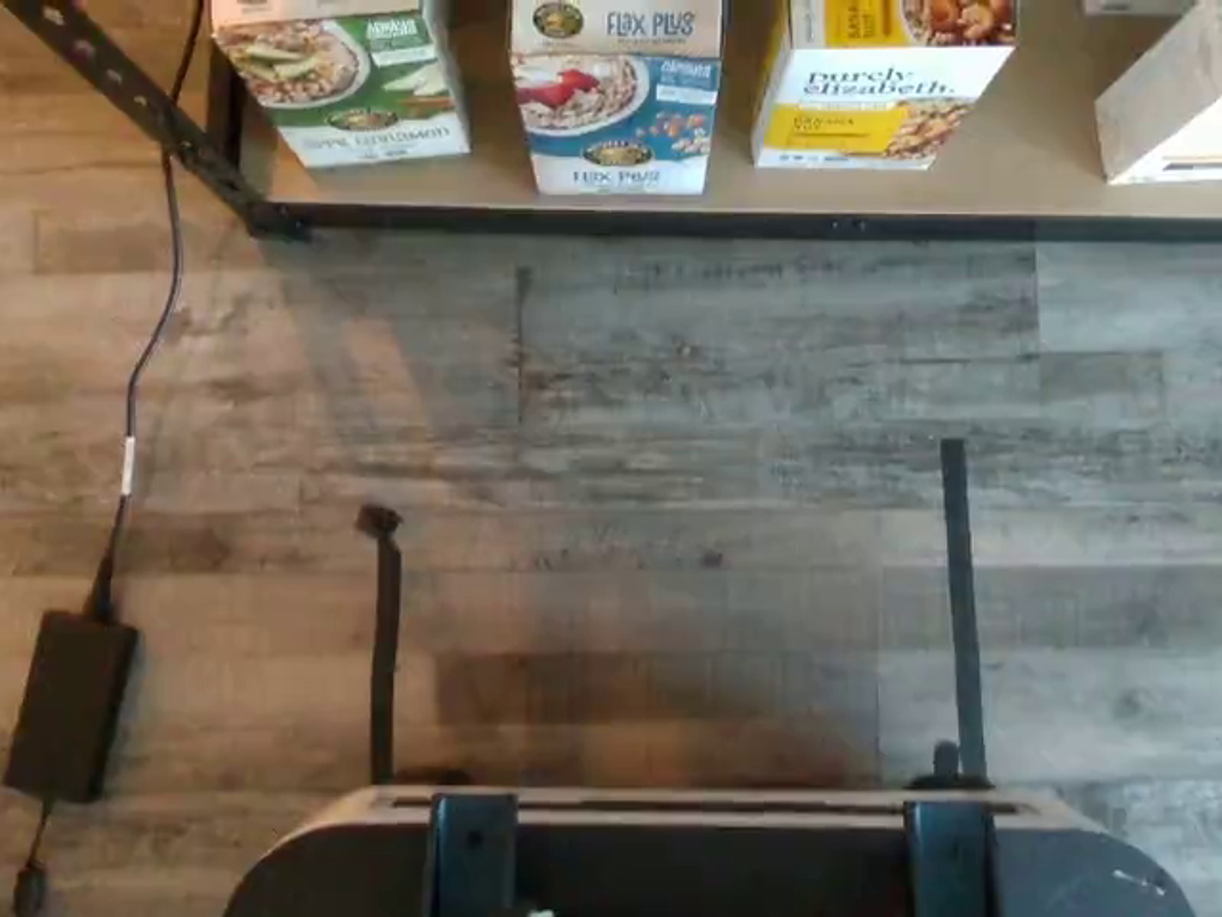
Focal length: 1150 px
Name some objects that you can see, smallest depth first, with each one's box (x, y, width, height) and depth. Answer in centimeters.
white yellow granola box: [752, 0, 268, 170]; 72.1 cm
white yellow granola box: [510, 0, 214, 195]; 72.2 cm
white yellow granola box: [212, 0, 258, 168]; 74.3 cm
white yellow granola box: [1096, 0, 126, 183]; 79.0 cm
black power adapter: [4, 611, 133, 191]; 90.8 cm

